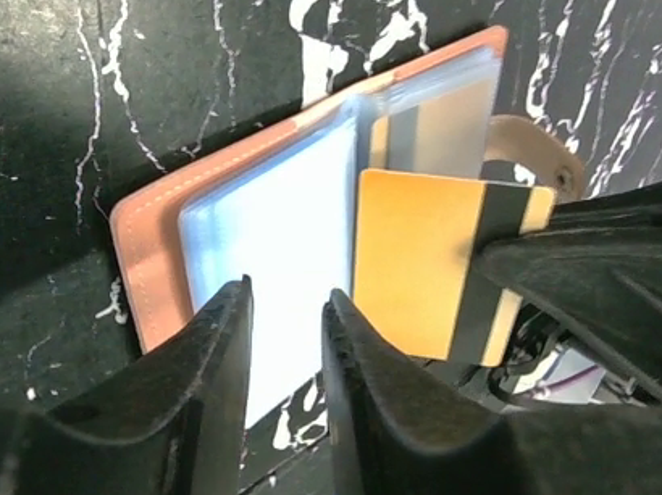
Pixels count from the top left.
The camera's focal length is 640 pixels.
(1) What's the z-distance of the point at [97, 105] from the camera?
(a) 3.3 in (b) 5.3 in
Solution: b
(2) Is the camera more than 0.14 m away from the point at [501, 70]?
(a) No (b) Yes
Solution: b
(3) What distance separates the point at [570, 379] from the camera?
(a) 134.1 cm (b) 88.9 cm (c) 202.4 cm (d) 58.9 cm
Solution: d
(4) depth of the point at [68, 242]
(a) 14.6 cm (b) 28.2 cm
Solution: a
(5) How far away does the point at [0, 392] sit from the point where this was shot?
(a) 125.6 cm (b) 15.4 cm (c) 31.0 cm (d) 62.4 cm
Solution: b
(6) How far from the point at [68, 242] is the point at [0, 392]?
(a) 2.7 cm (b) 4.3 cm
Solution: b
